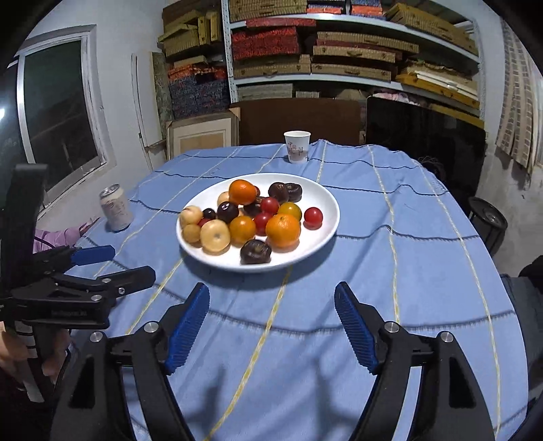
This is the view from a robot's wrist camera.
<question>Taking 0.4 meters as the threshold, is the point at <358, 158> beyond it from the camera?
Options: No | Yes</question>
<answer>Yes</answer>
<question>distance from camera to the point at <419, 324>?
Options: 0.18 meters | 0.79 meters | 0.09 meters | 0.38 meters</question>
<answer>0.18 meters</answer>
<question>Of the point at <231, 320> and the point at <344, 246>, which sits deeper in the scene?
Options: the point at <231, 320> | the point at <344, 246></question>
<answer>the point at <344, 246></answer>
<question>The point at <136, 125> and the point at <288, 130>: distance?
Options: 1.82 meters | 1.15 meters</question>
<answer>1.15 meters</answer>
